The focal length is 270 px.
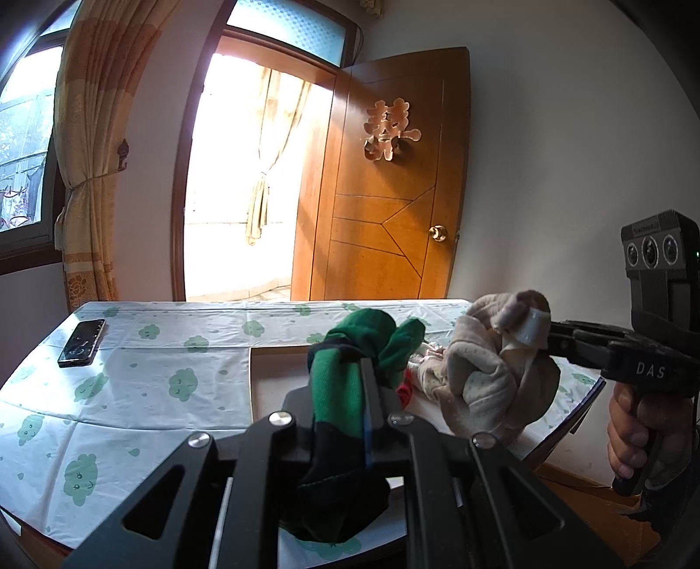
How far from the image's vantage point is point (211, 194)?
2.308 meters

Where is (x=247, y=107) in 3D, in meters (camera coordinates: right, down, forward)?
(-1.000, -2.027, 2.144)

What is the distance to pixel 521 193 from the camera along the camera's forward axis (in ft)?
2.632

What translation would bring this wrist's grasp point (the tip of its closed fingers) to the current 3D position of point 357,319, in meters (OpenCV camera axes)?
(0.008, -0.024, 0.014)

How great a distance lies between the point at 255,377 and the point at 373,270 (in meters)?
0.939

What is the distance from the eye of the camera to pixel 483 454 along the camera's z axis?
59mm

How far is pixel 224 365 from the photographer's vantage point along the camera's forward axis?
34.8 cm

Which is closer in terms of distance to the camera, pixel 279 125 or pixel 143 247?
pixel 143 247

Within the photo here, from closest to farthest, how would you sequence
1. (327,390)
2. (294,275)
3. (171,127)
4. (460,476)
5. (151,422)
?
(460,476) < (327,390) < (151,422) < (171,127) < (294,275)

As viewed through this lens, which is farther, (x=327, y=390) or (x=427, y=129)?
(x=427, y=129)

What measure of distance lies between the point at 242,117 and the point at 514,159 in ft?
8.504

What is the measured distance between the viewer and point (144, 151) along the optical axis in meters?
0.681

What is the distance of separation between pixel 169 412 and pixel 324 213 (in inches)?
49.66

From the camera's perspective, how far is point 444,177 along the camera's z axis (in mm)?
913

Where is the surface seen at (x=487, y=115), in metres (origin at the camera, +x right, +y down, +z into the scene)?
(0.594, -0.754, 0.783)

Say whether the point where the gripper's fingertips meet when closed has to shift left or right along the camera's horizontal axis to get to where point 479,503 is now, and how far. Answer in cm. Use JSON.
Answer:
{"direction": "right", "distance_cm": 3.6}

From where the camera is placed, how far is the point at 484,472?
0.172 ft

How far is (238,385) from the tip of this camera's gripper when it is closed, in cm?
23.8

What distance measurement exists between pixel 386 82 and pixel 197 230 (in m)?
2.171

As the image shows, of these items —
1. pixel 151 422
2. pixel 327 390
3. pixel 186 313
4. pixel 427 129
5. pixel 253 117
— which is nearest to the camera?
pixel 327 390

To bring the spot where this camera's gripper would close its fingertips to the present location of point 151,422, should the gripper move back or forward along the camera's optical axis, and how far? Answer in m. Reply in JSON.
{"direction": "forward", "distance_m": 0.084}

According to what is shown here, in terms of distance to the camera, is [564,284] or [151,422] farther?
[564,284]

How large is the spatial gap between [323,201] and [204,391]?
4.056 ft

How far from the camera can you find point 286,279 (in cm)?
328.9

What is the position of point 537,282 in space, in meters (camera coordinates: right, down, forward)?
(0.750, -0.064, 0.828)

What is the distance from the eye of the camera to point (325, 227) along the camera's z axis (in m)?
1.364

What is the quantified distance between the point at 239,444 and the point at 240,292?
118.68 inches
